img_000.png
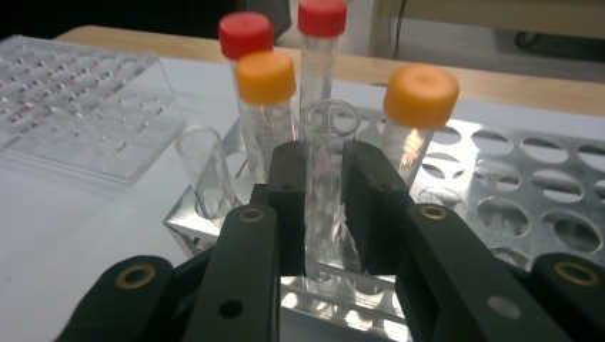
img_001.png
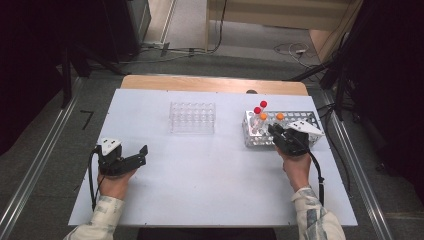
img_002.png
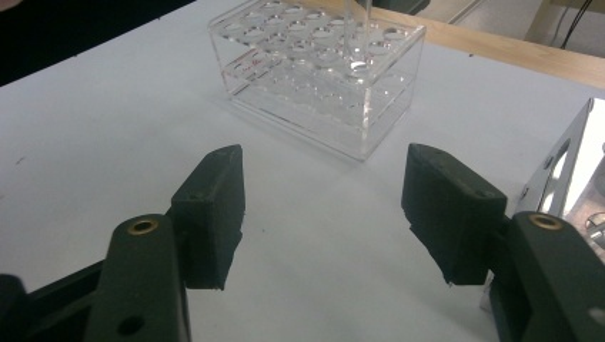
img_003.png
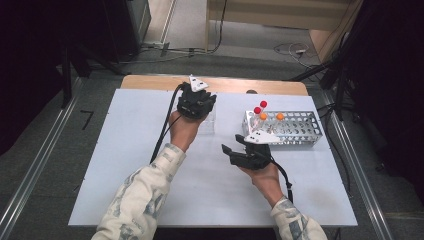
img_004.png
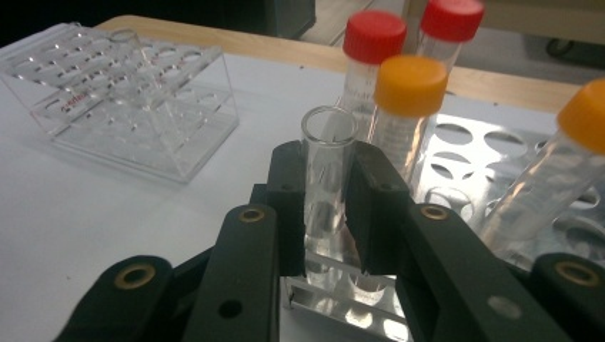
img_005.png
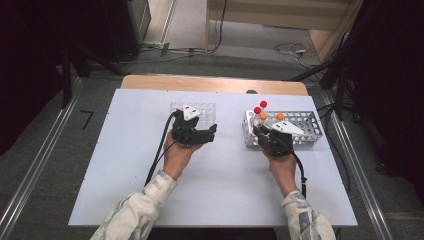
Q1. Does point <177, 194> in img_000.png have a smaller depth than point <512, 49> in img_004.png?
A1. yep

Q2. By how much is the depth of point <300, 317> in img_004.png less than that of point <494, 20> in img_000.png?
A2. 109.1 cm

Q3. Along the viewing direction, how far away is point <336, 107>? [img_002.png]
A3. approximately 22.3 cm

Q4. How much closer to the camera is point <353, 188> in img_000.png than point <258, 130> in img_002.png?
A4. 18.2 cm

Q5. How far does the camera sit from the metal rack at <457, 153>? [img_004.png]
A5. approximately 14.4 cm

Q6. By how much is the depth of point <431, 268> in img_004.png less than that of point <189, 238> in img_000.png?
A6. 7.5 cm

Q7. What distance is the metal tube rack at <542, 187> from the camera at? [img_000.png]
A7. approximately 12.8 cm

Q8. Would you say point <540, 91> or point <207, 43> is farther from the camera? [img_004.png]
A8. point <207, 43>

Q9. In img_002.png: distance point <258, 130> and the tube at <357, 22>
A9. approximately 11.8 cm

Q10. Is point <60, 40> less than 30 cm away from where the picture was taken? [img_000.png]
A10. nope

